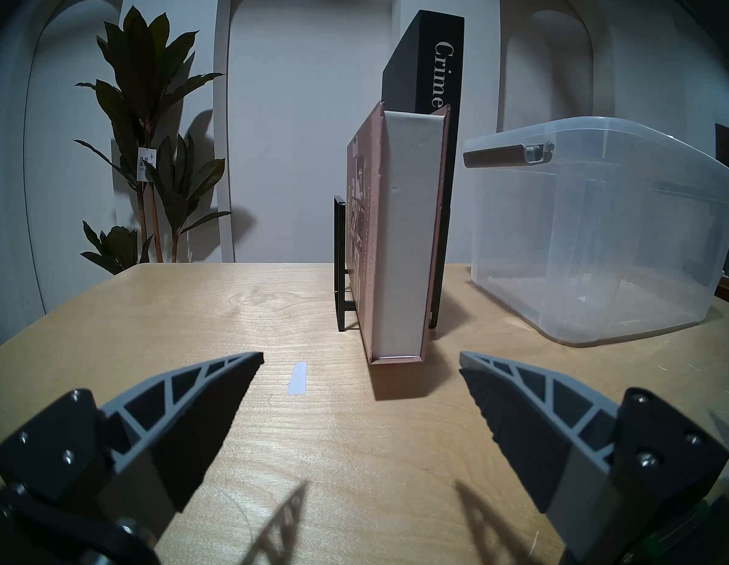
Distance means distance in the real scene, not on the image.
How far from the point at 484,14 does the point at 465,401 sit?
169.6cm

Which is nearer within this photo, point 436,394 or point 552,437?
point 552,437

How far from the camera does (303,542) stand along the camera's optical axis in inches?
4.93

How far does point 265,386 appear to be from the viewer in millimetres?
236

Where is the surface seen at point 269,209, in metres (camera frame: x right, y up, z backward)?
(-0.481, 0.371, -1.477)

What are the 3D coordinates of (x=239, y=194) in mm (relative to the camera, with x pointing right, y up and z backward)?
(-625, 439, -1435)

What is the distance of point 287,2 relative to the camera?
1.172 m

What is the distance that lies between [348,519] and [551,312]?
28.5 cm

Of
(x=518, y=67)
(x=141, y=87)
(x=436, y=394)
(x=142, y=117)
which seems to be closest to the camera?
(x=436, y=394)

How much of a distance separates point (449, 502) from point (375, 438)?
6.0 cm

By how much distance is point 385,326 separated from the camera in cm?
21.3

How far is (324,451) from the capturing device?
0.180 meters

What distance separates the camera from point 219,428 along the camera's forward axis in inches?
3.40

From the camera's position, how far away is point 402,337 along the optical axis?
21.6 centimetres

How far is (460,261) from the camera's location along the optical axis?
1524 millimetres

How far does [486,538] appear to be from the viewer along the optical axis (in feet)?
0.413

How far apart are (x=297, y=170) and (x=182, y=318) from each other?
1.252 meters

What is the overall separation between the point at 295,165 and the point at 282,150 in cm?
9.5

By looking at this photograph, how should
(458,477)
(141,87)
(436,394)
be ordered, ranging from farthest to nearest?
(141,87), (436,394), (458,477)

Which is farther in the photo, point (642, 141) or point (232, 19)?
point (232, 19)

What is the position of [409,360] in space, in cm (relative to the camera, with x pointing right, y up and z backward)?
(3.3, -5.8, -21.8)

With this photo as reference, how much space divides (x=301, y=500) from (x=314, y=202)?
146.3 cm
